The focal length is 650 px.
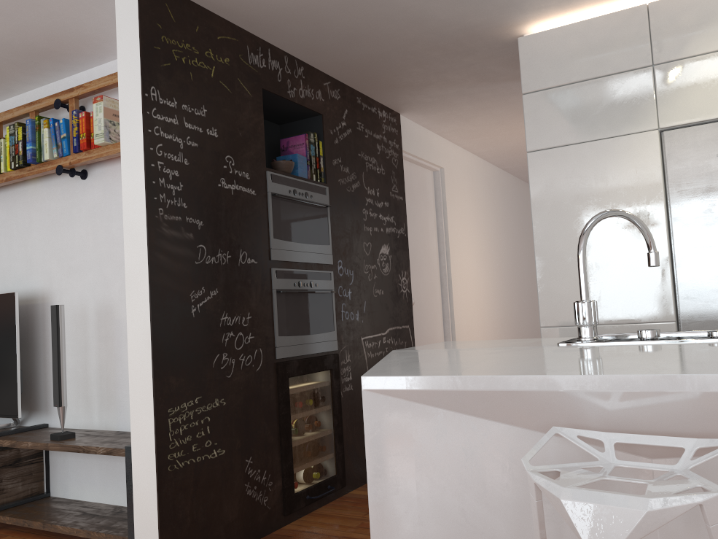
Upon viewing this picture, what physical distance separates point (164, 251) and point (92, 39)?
137 cm

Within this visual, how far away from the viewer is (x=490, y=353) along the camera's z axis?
1854 mm

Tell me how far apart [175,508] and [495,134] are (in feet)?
13.5

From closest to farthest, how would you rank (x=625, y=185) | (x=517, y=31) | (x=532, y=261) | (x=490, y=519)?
(x=490, y=519) → (x=625, y=185) → (x=517, y=31) → (x=532, y=261)

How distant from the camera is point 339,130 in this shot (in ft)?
13.2

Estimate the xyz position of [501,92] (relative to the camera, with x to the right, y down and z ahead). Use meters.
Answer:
(0.99, -1.23, 4.50)

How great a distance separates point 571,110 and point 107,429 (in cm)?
297

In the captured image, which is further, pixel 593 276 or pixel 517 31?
pixel 517 31

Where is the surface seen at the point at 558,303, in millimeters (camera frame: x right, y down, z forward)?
(1015, 174, 3281)

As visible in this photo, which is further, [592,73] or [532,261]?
[532,261]

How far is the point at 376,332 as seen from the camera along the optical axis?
166 inches

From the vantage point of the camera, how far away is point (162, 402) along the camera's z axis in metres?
2.61

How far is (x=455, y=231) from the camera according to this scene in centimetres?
563

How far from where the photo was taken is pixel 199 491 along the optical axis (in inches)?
108

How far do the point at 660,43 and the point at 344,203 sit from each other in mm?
1904

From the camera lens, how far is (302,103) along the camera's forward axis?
3698mm

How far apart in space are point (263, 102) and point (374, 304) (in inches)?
57.4

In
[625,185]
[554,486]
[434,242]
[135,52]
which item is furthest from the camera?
[434,242]

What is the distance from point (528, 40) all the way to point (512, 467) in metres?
2.58

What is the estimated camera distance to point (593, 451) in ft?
4.36

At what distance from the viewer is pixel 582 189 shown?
3242mm

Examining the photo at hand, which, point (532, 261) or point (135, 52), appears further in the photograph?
point (532, 261)

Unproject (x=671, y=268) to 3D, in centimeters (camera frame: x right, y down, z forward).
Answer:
(148, -1, 305)
